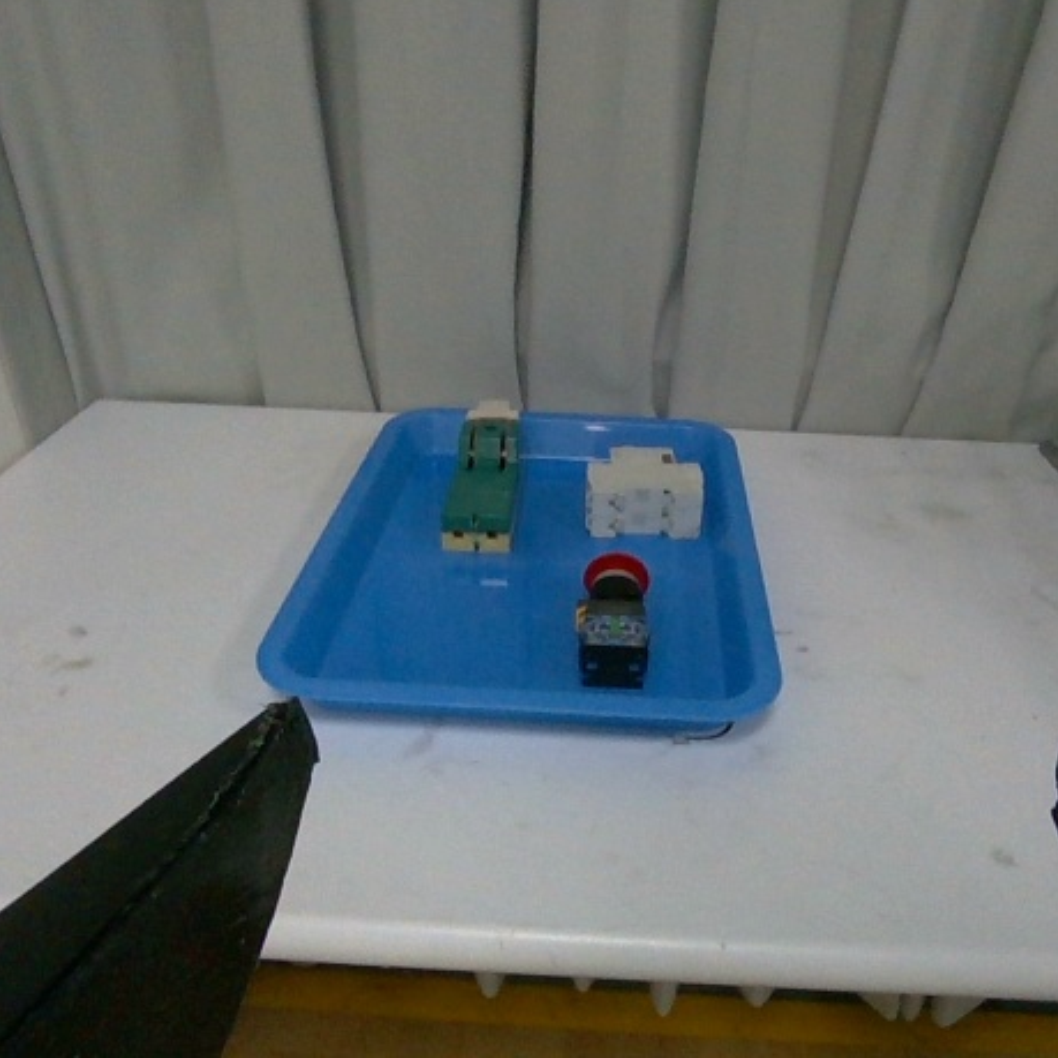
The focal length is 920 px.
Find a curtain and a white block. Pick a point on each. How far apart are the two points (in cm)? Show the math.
Curtain: at (542, 180), depth ≈ 63.5 cm
White block: at (641, 496), depth ≈ 59.5 cm
Difference across the image ≈ 22.9 cm
Depth difference = 63.5 - 59.5 = 4.0 cm
Distance = √(difference across the image² + depth difference²) = √(22.9² + 4.0²) = 23.2 cm
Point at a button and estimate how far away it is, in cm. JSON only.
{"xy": [614, 616], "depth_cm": 48.5}
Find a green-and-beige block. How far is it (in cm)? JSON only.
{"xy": [485, 478], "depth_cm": 60.9}
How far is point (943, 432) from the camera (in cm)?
74.3
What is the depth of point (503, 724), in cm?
46.1
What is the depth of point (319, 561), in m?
0.519
